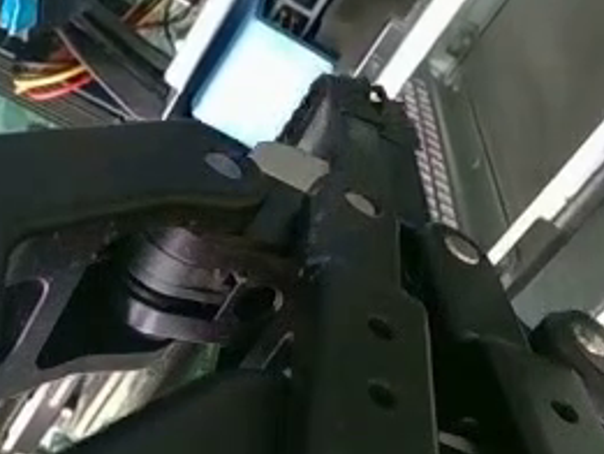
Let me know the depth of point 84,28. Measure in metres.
The depth is 0.260 metres.
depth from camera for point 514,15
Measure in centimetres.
31.9 centimetres or so.
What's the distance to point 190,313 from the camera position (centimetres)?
Looks like 11.0 centimetres.
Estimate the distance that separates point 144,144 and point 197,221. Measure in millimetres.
I'd say 11 millimetres.
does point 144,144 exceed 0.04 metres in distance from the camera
Yep.
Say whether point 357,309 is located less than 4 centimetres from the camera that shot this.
Nope.
